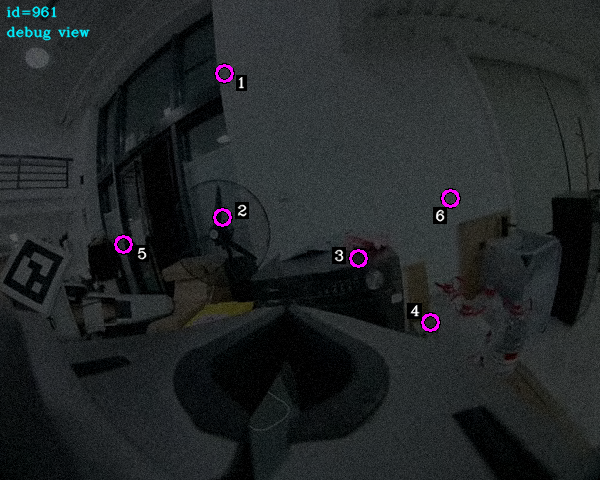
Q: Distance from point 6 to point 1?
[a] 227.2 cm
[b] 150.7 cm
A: a
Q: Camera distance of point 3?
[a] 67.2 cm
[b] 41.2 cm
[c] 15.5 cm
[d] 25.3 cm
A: a
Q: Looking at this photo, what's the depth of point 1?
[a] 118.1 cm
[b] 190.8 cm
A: a
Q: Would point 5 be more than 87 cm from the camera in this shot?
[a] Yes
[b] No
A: a
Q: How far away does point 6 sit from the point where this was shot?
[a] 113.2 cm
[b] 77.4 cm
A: a
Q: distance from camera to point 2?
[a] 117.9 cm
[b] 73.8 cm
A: a
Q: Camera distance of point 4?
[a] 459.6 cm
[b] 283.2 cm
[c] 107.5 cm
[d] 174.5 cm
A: c
